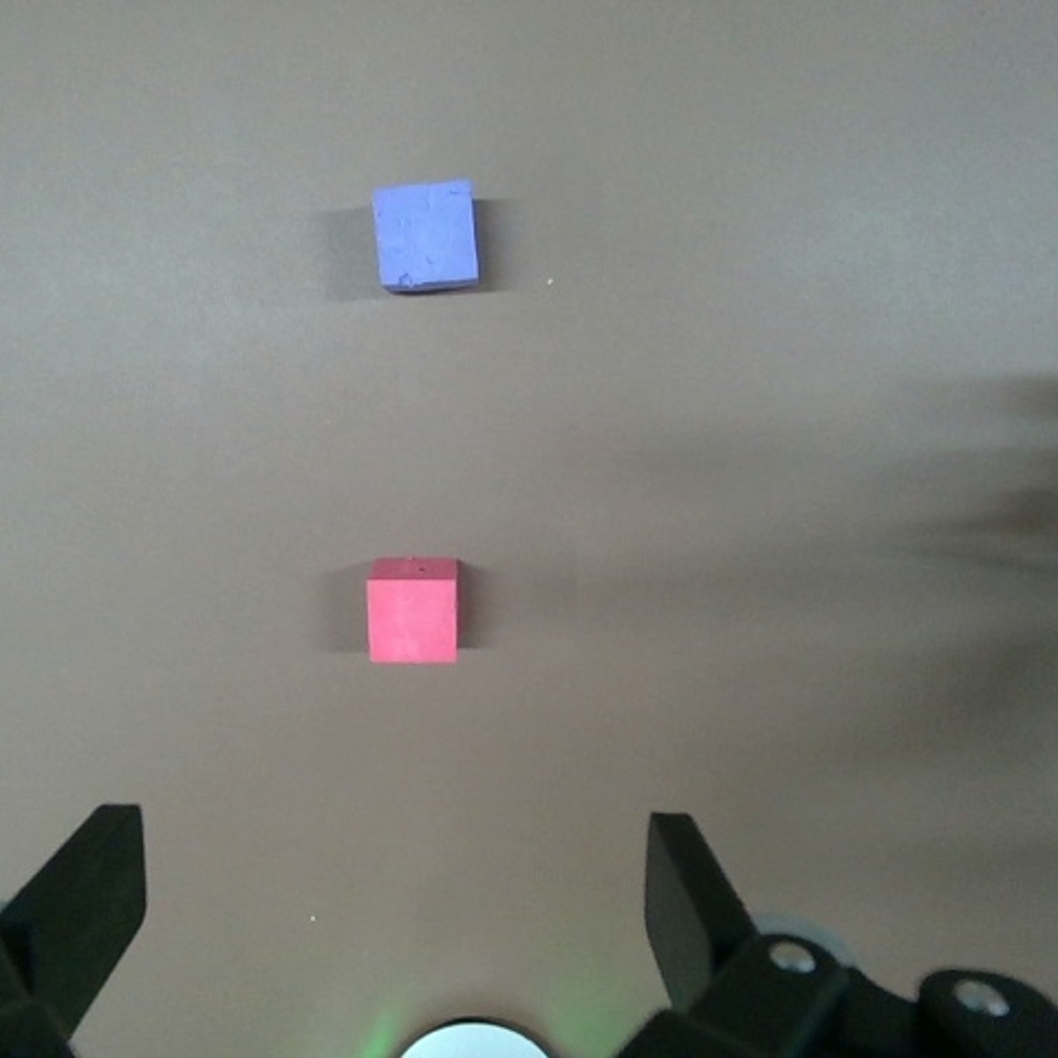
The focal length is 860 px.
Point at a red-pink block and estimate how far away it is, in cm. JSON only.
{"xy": [411, 589], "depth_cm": 57.2}
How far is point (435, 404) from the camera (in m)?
0.60
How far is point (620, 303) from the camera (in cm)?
58.6
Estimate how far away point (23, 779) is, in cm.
67.2
